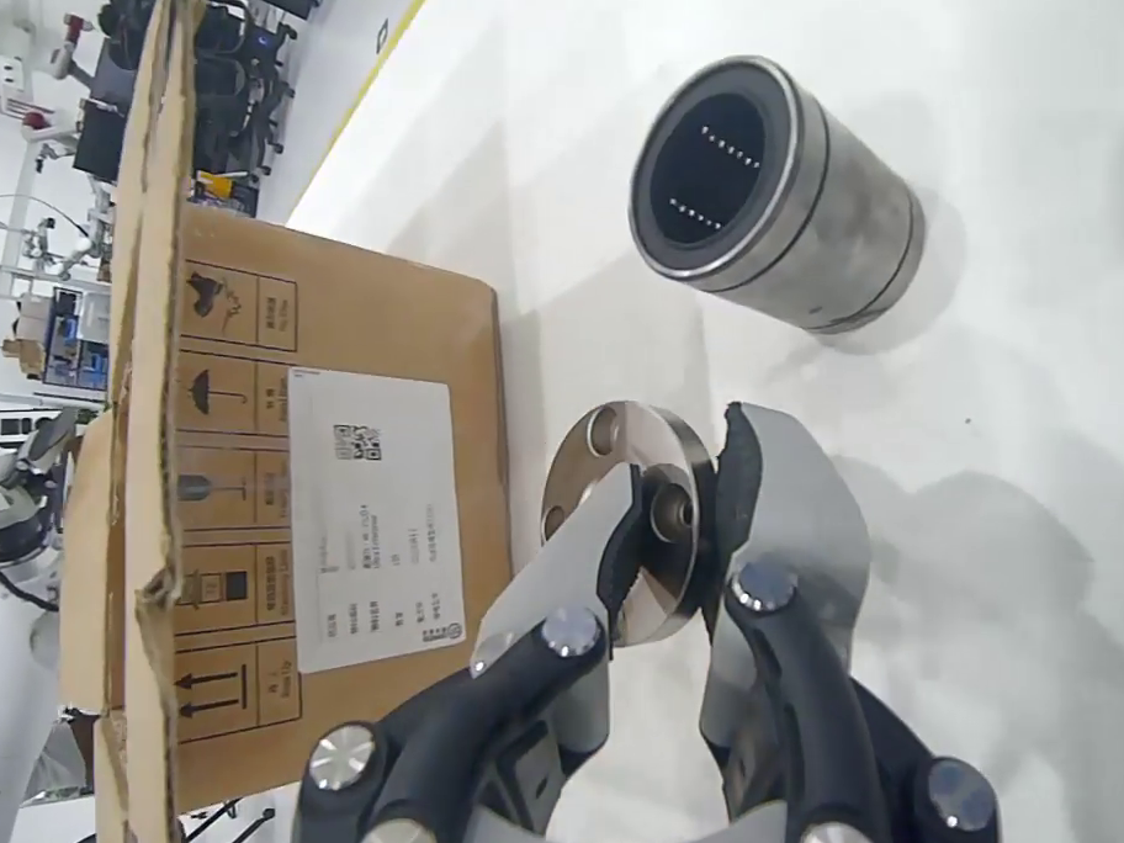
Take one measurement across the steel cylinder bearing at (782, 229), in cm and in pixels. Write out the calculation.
Real size ≈ 8.3 cm
Edges: (658, 114), (878, 317)
Apparent size = √((878 − 658)² + (317 − 114)²) = 299 px
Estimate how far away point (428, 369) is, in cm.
28.2
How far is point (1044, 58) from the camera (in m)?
0.146
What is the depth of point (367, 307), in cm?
26.4
